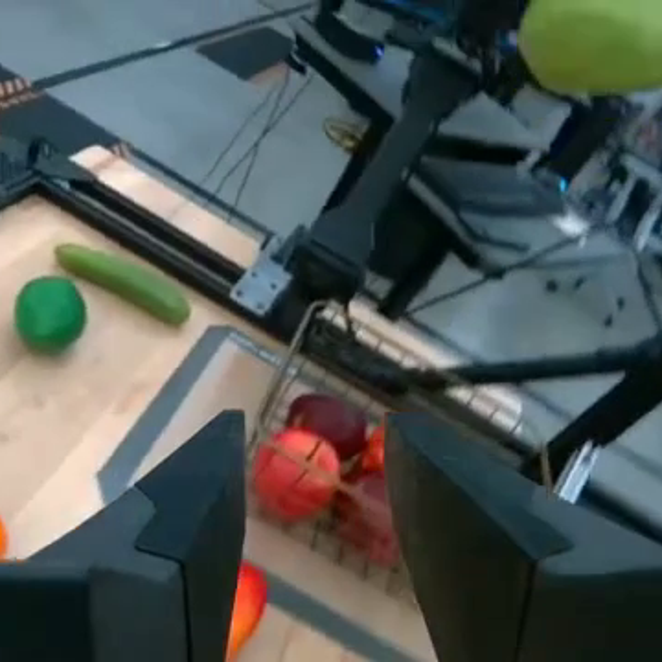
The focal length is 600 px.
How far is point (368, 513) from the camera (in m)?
0.52
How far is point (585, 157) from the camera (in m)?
2.92
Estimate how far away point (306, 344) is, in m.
0.74
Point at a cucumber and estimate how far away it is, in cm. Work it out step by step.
Location: (107, 269)
Opposite edges: (59, 245), (189, 311)
Size in pixels = √((189 - 59)² + (311 - 245)²) = 146 px
Real size ≈ 16.2 cm
Distance from the camera = focal length · real size / size in pixels = 600 · 16.2 / 146 = 66.6 cm
